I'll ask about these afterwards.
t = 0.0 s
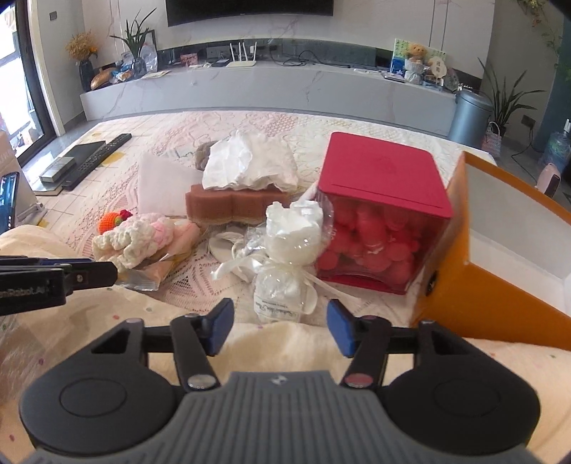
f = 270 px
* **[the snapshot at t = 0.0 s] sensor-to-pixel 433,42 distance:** 48.5 inches.
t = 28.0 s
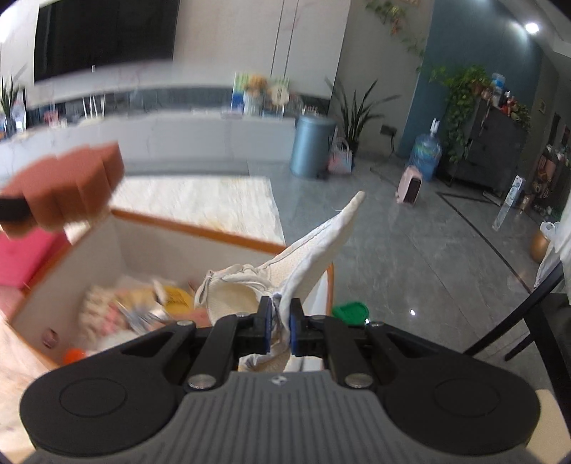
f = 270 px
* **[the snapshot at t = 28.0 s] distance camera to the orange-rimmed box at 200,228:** 11.7 inches.
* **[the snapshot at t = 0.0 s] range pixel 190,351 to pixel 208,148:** 14.2 inches.
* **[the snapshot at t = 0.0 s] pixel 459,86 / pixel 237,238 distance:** 78.7 inches.
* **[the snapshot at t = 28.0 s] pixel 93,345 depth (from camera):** 9.3 inches.
